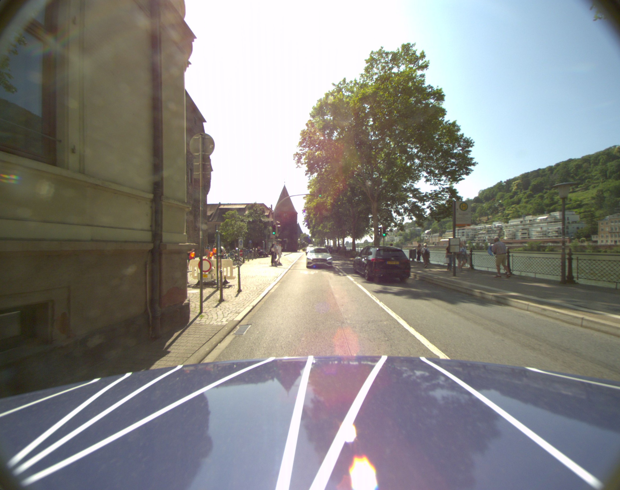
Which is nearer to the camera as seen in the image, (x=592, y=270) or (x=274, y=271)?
(x=592, y=270)

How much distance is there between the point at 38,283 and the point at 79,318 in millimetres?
602

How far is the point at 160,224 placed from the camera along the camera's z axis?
3.75m

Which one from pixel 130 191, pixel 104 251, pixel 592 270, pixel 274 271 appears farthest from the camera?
pixel 274 271

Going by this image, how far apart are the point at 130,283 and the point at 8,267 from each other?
4.29 ft

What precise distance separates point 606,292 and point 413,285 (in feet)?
20.4

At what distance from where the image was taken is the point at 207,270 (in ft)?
29.2

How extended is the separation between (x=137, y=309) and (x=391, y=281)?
7.48 metres

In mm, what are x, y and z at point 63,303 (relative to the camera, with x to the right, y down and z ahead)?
(-2830, 643, 2485)

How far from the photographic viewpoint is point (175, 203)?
405 cm

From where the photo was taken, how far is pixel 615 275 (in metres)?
6.96

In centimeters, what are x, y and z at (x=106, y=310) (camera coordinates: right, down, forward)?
(-276, 85, 293)

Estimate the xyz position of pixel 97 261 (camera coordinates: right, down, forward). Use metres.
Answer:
(-2.69, 0.17, 2.73)

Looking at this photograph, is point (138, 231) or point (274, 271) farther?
point (274, 271)

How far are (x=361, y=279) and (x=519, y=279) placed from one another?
299 inches

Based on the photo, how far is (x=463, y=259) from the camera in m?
12.4

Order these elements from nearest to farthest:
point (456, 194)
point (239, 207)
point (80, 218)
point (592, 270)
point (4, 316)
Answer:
point (4, 316), point (80, 218), point (592, 270), point (456, 194), point (239, 207)

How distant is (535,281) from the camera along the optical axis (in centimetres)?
944

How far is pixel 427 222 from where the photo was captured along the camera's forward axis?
814 inches

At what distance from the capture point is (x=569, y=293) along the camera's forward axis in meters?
7.49

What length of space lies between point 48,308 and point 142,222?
1.56 m

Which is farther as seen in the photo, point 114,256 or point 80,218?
point 114,256

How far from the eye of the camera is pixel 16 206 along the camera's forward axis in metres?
2.14
